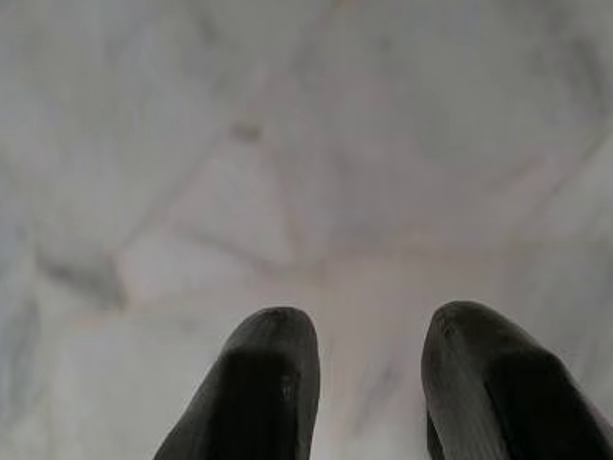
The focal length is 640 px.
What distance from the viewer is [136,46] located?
837mm

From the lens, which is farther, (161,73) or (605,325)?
(161,73)

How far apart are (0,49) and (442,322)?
0.91 meters

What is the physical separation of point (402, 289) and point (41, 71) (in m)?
0.55

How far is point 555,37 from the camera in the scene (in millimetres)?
722

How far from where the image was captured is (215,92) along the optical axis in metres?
0.78

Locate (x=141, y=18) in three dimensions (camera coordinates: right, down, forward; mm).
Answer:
(-214, -272, 846)

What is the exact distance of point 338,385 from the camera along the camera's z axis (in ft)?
2.17

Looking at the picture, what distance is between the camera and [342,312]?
67.5 centimetres

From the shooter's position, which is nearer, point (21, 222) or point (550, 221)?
point (550, 221)

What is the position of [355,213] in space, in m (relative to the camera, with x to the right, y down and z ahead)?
(0.053, -0.017, 0.695)

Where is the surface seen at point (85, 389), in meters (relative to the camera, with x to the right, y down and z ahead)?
(-0.249, 0.181, 0.706)

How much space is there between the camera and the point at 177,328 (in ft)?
2.30

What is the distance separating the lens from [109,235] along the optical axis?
0.75m

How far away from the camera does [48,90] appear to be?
84.4cm

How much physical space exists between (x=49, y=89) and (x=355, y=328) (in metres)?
0.51

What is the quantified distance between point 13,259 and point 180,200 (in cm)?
22.8

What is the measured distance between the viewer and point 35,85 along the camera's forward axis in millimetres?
848

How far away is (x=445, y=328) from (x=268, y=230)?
2.010ft

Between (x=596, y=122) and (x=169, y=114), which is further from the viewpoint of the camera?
(x=169, y=114)

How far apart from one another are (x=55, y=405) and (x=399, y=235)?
43.2 centimetres
